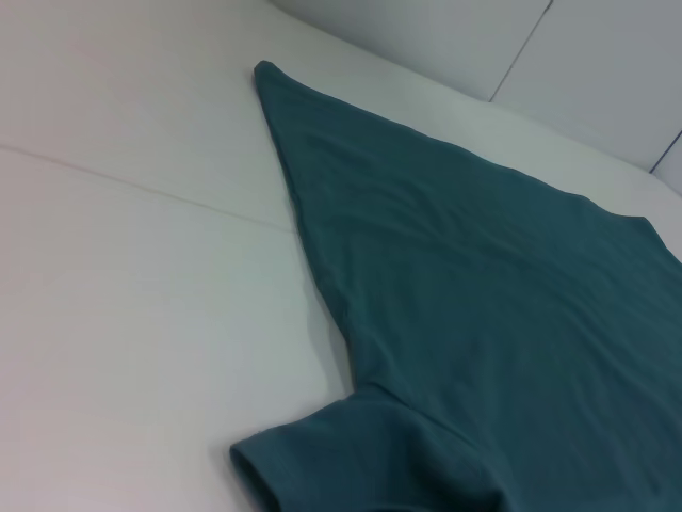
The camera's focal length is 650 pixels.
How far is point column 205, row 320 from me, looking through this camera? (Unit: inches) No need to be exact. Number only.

12

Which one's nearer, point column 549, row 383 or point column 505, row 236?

point column 549, row 383

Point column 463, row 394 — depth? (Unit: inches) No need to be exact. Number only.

13

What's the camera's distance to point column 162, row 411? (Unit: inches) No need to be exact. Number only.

9

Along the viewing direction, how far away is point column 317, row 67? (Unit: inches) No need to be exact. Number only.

29

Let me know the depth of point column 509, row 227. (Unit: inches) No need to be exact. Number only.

23

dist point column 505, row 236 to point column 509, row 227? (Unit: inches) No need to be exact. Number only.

1

